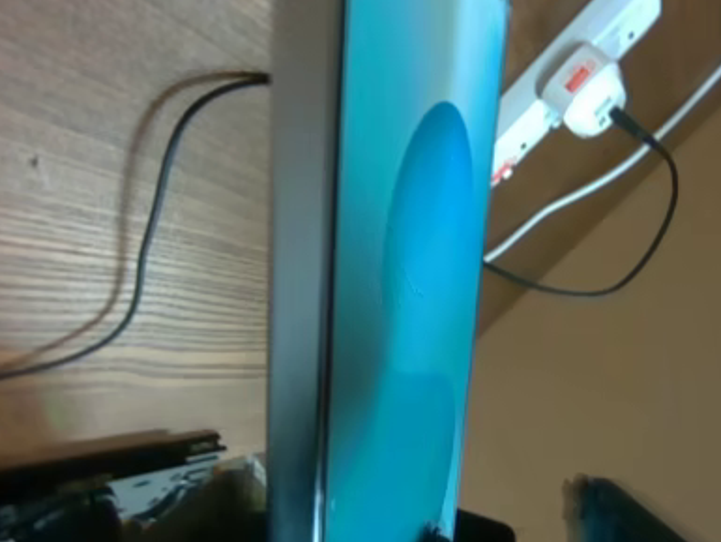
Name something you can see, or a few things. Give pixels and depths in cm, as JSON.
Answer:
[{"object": "socket", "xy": [583, 70], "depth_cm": 39.1}, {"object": "screen", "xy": [384, 287], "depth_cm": 8.5}]

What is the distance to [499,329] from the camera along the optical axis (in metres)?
0.838

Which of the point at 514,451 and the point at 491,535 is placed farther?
the point at 514,451

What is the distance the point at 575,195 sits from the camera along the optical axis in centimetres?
65.8

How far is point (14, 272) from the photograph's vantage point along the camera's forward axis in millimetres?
311

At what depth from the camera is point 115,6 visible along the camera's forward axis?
0.242 m

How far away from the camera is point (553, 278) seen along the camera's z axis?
2.629ft

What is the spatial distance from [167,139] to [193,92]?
27 mm

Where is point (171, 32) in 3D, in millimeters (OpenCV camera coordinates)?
(-77, -98, 263)

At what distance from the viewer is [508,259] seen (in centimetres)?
68.7

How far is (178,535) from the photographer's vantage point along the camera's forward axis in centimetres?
7.2

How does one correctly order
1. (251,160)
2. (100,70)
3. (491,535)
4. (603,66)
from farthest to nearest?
(603,66) → (251,160) → (100,70) → (491,535)

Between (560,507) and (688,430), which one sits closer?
(688,430)

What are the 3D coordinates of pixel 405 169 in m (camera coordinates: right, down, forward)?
(0.007, -0.014, 0.087)

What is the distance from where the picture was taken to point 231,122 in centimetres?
31.5

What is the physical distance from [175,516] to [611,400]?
2.525 feet

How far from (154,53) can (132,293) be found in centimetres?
15.6

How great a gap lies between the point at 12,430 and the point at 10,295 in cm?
13.0
